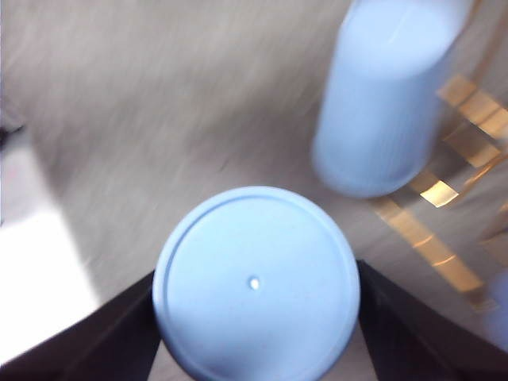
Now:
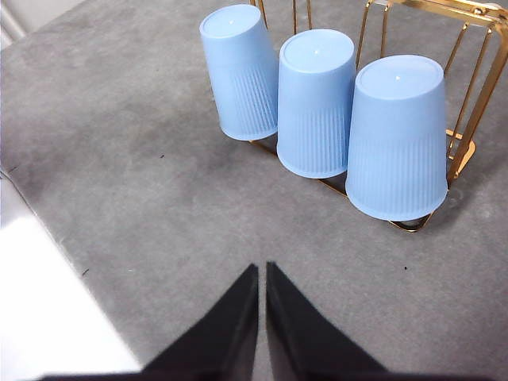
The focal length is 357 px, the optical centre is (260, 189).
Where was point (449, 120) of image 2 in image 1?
out of view
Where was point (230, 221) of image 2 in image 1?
hidden
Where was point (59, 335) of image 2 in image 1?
out of view
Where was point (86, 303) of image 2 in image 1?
hidden
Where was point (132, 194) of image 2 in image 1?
[183, 213]
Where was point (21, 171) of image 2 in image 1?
[46, 146]
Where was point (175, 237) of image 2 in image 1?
hidden
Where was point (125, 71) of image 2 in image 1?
[187, 24]
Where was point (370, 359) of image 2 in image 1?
on the gripper
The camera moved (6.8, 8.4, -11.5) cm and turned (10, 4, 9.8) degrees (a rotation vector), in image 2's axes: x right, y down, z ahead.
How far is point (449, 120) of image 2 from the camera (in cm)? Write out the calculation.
In image 1: out of view, so can't triangulate
Estimated depth ≈ 39.5 cm
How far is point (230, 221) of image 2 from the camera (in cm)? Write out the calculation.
In image 1: hidden, so can't triangulate
Estimated depth ≈ 37.4 cm
